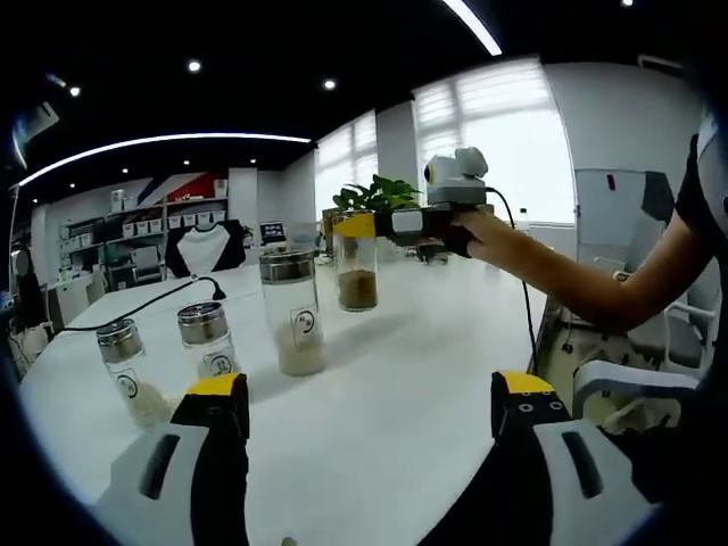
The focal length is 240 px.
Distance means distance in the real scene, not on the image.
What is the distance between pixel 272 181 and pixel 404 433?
19.510 feet

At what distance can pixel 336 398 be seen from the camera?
0.616 feet

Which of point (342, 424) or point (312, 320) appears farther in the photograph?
point (312, 320)

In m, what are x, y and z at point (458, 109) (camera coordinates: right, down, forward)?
(0.959, -1.776, 2.073)

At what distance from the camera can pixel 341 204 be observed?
104.5 centimetres

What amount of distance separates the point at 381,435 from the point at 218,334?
0.147m

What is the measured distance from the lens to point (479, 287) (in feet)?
1.703

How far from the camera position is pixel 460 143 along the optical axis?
2.185 meters

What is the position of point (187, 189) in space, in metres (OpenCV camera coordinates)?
(-3.960, -1.750, 3.778)

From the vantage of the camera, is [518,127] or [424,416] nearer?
[424,416]

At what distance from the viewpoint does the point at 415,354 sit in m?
0.259

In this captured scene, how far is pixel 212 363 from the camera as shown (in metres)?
0.150

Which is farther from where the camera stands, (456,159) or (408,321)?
(408,321)

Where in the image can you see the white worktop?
(399,377)

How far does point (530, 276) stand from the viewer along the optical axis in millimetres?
247

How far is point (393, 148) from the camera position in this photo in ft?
9.182

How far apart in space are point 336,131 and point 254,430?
4338 mm

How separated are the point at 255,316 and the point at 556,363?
1.778 m
